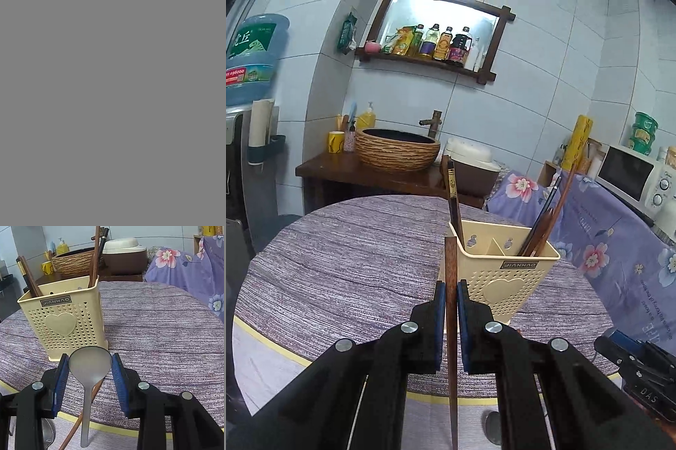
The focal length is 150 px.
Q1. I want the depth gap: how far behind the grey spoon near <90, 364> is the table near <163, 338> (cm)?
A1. 20.7 centimeters behind.

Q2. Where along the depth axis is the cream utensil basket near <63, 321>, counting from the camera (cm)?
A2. That's 23.7 centimeters.

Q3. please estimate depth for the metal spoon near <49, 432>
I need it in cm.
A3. 18.5 centimeters or so.

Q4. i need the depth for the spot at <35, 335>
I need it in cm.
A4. About 39.2 centimeters from the camera.

